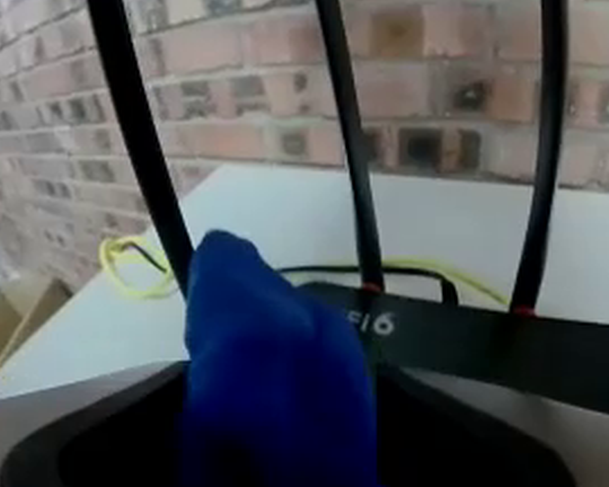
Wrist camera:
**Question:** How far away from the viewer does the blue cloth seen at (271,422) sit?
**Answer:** About 0.073 m

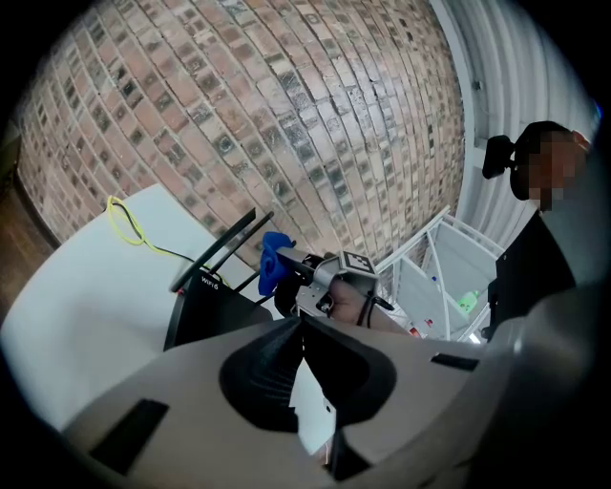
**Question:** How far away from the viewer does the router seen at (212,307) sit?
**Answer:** About 0.233 m

